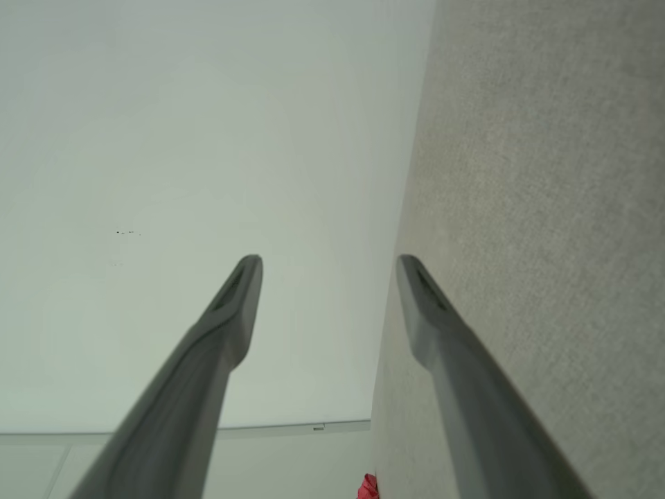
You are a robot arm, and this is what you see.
(1) Tell me the distance from the camera to the surface at 476,102. Round it.
Solution: Maybe 8 inches.
(2) how much further back is the surface at 283,45 compared to the surface at 505,156
Round it.
Solution: Around 13 inches deeper.
(3) Looking at this photo, would you say the surface at 322,266 is nearer to the camera than the surface at 299,111?
Solution: no
(4) Please tell me whether the surface at 270,75 or the surface at 181,233 is farther from the camera.
Solution: The surface at 181,233 is more distant.
(5) Please give distance of the surface at 270,75 from the surface at 299,111. Round it.
Solution: I get 3 inches.
